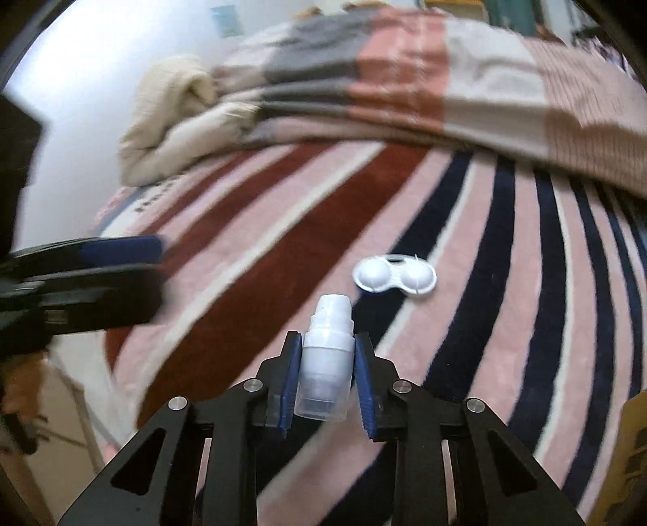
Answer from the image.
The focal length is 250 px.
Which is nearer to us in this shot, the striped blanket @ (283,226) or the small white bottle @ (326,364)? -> Closer: the small white bottle
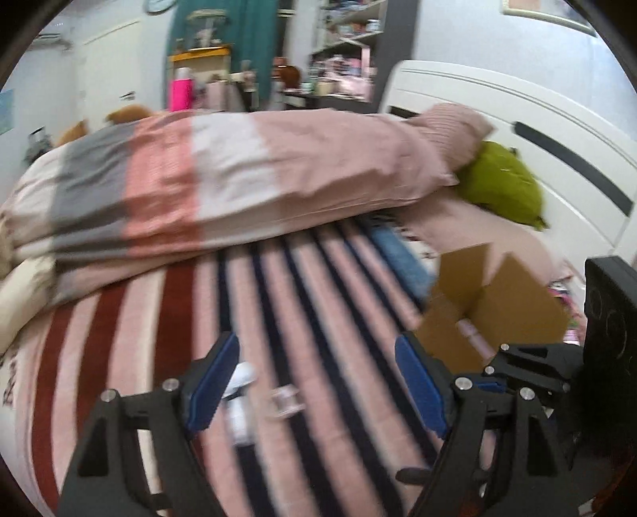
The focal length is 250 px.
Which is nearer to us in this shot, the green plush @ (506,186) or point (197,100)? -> Closer: the green plush @ (506,186)
